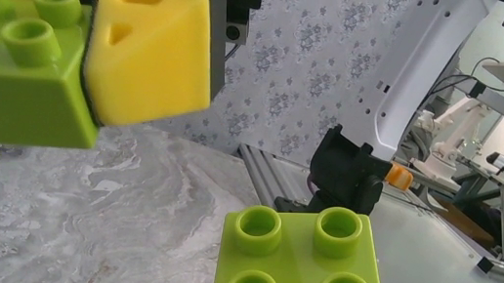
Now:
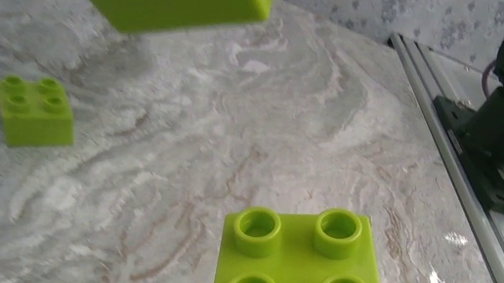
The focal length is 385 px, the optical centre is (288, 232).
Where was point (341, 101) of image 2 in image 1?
[190, 209]
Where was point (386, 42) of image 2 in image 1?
[235, 152]
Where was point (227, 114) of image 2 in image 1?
[77, 234]
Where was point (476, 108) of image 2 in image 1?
[311, 204]
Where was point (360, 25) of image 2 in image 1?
[212, 138]
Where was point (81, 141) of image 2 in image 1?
out of view
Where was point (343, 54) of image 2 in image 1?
[193, 166]
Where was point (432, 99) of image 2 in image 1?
[273, 199]
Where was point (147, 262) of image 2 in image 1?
out of view
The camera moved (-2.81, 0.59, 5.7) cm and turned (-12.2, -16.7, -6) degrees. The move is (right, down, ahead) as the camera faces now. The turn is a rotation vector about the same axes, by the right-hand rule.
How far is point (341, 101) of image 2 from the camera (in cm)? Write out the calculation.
Match in image 1: (190, 209)
Lens distortion: small
With the camera's turn undone = (190, 209) rotated by (12.2, 16.7, 6) degrees = (310, 121)
Parallax in x = 310 - 341 = -31 px
Pixels from centre = 310 - 288 = 22 px
Depth = (focal length * move right - pixels from centre * move ahead) / parallax = (385 * (-2.81) - 22 * 5.7) / (-31) = (-1081.85 - 125.4) / (-31) = -1207.25 / (-31) = 38.9 cm
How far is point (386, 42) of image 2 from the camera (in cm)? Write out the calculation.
Match in image 1: (235, 152)
Lens distortion: small
With the camera's turn undone = (235, 152) rotated by (12.2, 16.7, 6) degrees = (363, 60)
Parallax in x = 363 - 386 = -23 px
Pixels from centre = 363 - 288 = 75 px
Depth = (focal length * move right - pixels from centre * move ahead) / parallax = (385 * (-2.81) - 75 * 5.7) / (-23) = (-1081.85 - 427.5) / (-23) = -1509.35 / (-23) = 65.6 cm
